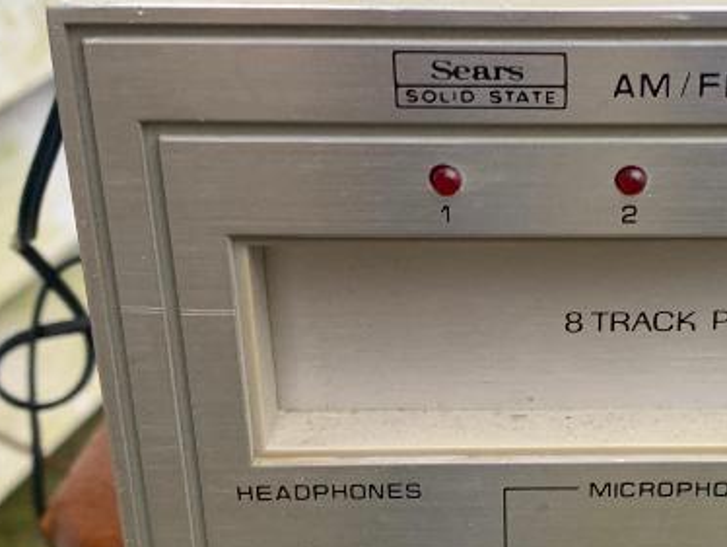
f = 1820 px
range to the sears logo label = 22 cm.
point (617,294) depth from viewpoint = 24 cm.
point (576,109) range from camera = 22 cm.
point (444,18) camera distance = 21 cm.
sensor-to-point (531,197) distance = 22 cm.
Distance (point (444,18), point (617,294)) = 4 cm.
